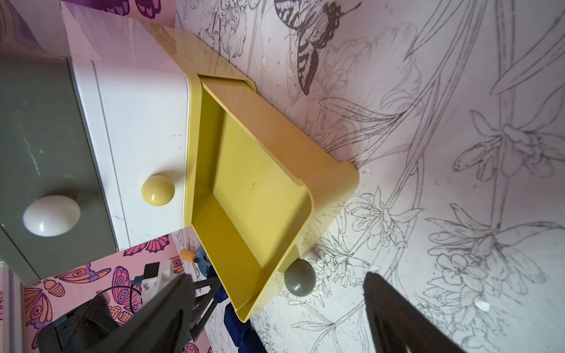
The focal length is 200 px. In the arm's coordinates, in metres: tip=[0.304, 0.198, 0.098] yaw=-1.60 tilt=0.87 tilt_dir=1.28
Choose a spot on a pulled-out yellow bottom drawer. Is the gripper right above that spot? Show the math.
Pulled-out yellow bottom drawer: at (253, 171)
Spot straight below the gripper: (368, 222)
Gap right in the image: about -0.136 m
Gap up in the image: about 0.013 m
Image right, in the arm's axes = (cos(yaw), sin(yaw)) = (cos(-1.60), sin(-1.60)) = (-0.029, -1.000)
Image up, in the arm's axes = (-sin(yaw), cos(yaw)) = (1.000, -0.029)
Move = gap right * image right + gap up * image up = -0.136 * (-0.029, -1.000) + 0.013 * (1.000, -0.029) = (0.017, 0.136) m
Goal = tip + move = (0.304, 0.198) + (0.017, 0.136) = (0.321, 0.334) m
Length of the move = sqrt(0.017^2 + 0.136^2) = 0.137 m
Lined up (within 0.02 m)? 0.137 >= 0.02, so no
